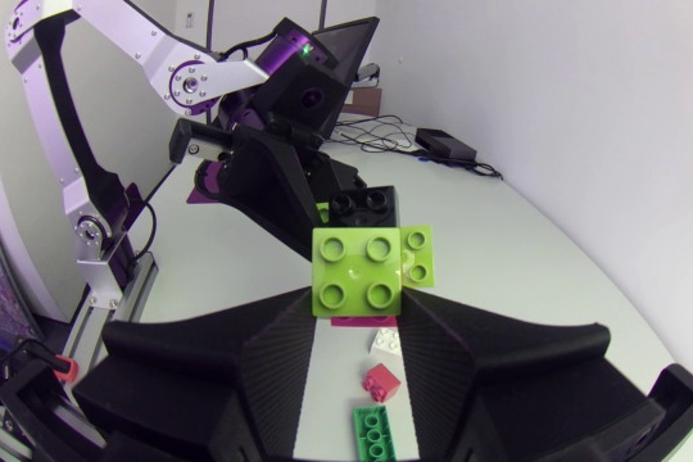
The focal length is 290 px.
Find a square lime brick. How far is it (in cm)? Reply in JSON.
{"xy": [356, 252], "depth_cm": 11.0}
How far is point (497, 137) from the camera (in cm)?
90.3
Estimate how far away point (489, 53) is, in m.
0.868
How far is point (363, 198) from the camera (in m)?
0.134
